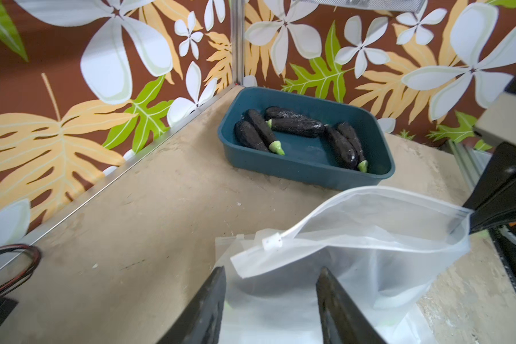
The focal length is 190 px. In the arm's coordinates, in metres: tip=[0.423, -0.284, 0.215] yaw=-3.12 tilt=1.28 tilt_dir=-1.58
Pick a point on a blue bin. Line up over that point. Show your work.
Blue bin: at (314, 164)
Where the gripper would land: (257, 342)
Offset right in the image ~ 0.086 m
Offset up in the image ~ 0.224 m
Image right, in the arm's axes = (cos(yaw), sin(yaw)) = (cos(-3.12), sin(-3.12)) = (-1.000, -0.022)
Image up, in the arm's axes = (-sin(yaw), cos(yaw)) = (0.022, -1.000)
Move = offset right * image right + offset up * image up = 0.086 * (-1.000, -0.022) + 0.224 * (0.022, -1.000) = (-0.081, -0.226) m
New position = tip + move = (0.423, -0.284) + (-0.081, -0.226) = (0.342, -0.510) m
Length of the move = sqrt((-0.081)**2 + (-0.226)**2) = 0.240 m
Lined up before moving (within 0.02 m)? 0.240 >= 0.02, so no
